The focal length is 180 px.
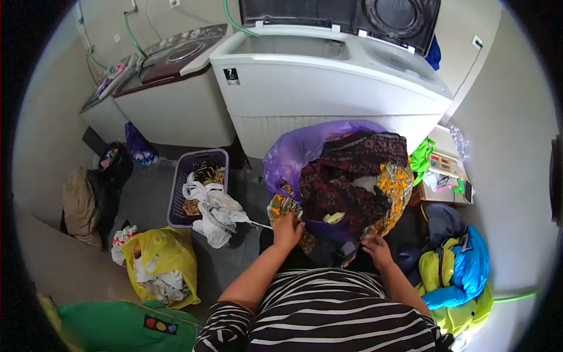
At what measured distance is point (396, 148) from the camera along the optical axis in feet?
1.543

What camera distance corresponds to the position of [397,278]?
0.374 m

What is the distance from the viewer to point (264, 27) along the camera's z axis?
669 mm

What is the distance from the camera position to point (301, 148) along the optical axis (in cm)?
55.9

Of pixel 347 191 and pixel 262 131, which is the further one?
pixel 262 131

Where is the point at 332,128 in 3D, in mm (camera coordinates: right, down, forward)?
(138, -166, 551)

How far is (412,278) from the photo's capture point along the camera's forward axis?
0.694m

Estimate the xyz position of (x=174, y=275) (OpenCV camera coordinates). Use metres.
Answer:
(-0.630, 0.523, 0.740)

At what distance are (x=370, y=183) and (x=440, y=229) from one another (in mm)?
644

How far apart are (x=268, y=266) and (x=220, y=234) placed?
60.5 centimetres

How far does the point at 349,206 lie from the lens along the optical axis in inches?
17.78

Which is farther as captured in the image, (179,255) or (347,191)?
(179,255)

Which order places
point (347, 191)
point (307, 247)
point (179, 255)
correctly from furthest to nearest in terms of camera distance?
point (179, 255) > point (307, 247) > point (347, 191)

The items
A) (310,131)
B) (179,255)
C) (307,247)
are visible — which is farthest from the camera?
(179,255)

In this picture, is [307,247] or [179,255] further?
[179,255]

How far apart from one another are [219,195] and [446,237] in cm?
128.6

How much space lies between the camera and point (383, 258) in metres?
0.430

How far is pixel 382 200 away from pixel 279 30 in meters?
0.854

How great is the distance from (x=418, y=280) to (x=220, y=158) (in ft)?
4.626

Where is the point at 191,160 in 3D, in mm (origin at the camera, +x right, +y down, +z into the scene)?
(-725, -144, 1201)

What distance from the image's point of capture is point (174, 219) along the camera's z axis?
100.8 cm

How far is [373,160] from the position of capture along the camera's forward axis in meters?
0.460

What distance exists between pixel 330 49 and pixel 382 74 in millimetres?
574
